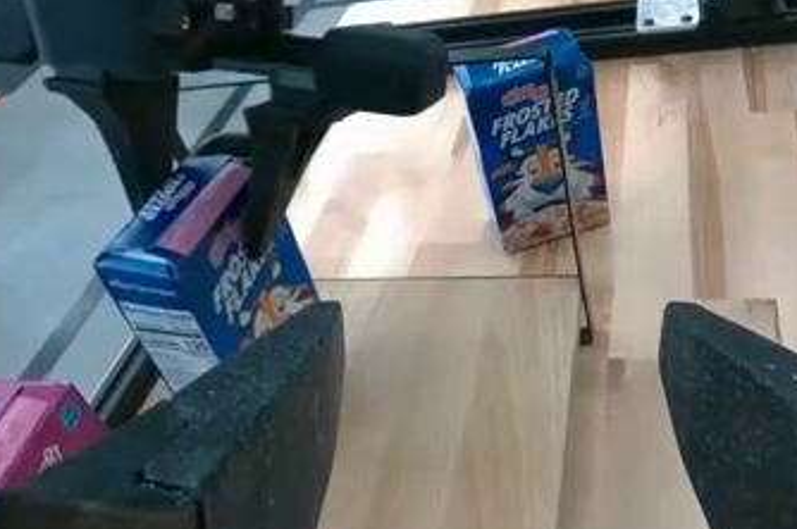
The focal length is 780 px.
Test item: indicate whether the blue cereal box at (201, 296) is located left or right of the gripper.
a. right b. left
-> b
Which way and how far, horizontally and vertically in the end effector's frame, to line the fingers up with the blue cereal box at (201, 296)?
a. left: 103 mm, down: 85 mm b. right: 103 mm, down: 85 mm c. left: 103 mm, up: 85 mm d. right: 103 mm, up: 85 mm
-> a
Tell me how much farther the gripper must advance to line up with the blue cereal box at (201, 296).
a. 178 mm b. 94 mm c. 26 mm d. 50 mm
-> a
